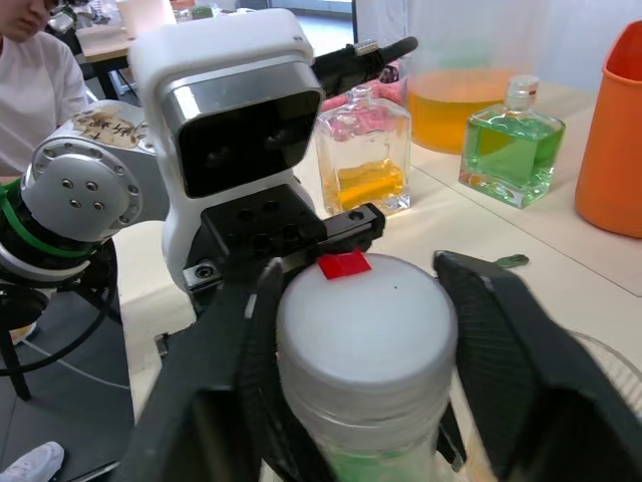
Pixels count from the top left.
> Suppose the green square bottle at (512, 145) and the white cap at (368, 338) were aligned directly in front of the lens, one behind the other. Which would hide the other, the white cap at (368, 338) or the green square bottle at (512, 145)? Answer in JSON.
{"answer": "the white cap"}
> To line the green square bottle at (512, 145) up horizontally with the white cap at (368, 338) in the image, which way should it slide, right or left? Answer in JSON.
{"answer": "left"}
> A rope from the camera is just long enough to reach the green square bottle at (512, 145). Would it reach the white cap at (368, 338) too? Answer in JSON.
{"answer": "yes"}
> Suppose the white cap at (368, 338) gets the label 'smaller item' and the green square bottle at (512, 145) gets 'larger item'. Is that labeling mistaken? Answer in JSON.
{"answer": "no"}
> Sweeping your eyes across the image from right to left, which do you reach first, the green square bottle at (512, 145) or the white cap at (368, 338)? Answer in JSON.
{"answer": "the green square bottle"}
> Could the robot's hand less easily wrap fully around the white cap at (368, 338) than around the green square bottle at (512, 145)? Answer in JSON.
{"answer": "no"}
